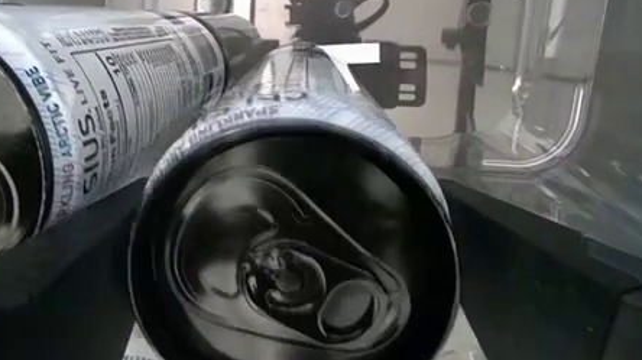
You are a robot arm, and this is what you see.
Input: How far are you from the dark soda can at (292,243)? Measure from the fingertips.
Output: It measures 3.5 cm.
